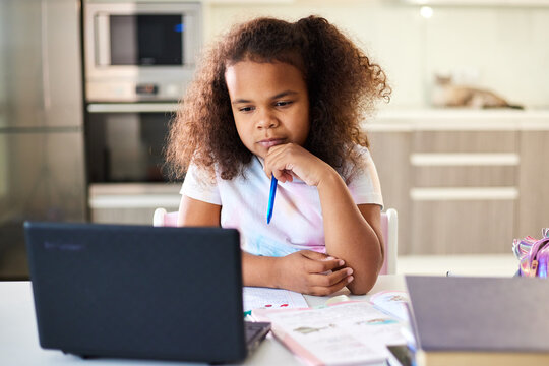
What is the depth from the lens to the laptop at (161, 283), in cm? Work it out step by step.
Edge pixels: (35, 315), (269, 324)
Actual size across the line of sight ≈ 24.2 cm
Size in pixels = √((269 − 35)² + (324 − 315)²) = 234 px
Focal length ≈ 640 px
Distance = focal length × actual size / size in pixels = 640 × 24.2 / 234 = 66.2 cm
